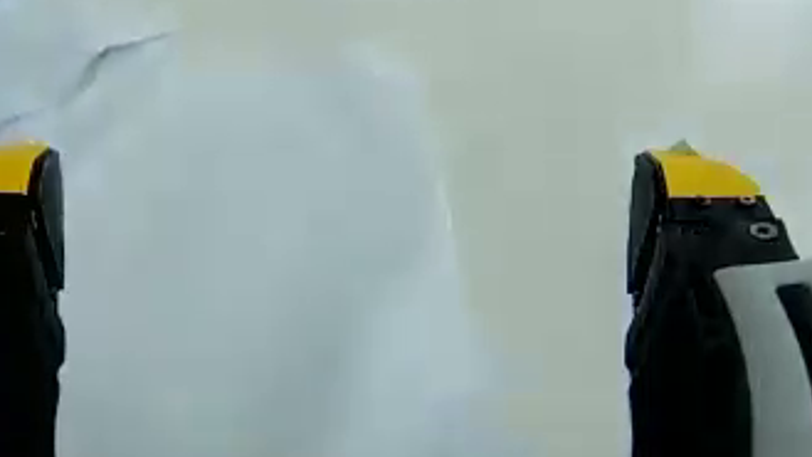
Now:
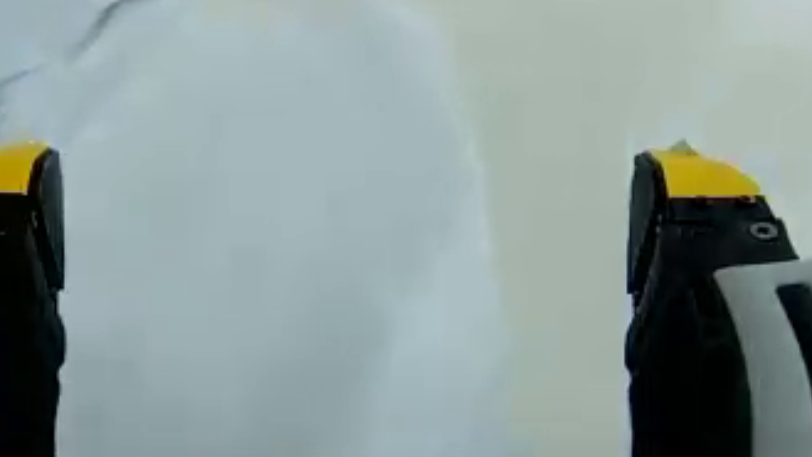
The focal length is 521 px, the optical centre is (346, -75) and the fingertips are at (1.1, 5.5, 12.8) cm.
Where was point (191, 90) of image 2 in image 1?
[176, 132]
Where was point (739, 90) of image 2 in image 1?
[707, 114]
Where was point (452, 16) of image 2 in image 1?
[424, 61]
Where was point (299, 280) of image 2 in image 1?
[282, 300]
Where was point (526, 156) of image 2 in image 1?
[499, 188]
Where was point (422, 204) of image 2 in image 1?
[397, 232]
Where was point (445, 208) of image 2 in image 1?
[418, 235]
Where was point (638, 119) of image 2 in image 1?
[608, 149]
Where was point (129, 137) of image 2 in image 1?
[120, 174]
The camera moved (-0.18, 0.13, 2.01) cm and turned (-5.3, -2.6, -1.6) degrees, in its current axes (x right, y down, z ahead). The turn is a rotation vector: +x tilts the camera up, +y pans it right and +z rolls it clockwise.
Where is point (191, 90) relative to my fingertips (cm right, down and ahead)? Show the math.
In image 1: (176, 132)
Lens distortion: too large to triangulate
Depth by eye ≈ 24.7 cm
Right of the camera ≈ -7.9 cm
Down from the camera ≈ 8.4 cm
Offset = (right, down, depth) − fingertips = (-7.9, 8.4, 24.7) − (1.1, 5.5, 12.8) = (-9.0, 2.9, 11.9) cm
Is that point where the fingertips would close? no
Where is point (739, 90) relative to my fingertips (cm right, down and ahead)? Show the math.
In image 1: (707, 114)
Lens distortion: too large to triangulate
Depth by eye ≈ 22.6 cm
Right of the camera ≈ 22.7 cm
Down from the camera ≈ 9.5 cm
Offset = (right, down, depth) − fingertips = (22.7, 9.5, 22.6) − (1.1, 5.5, 12.8) = (21.6, 4.0, 9.8) cm
Is that point where the fingertips would close? no
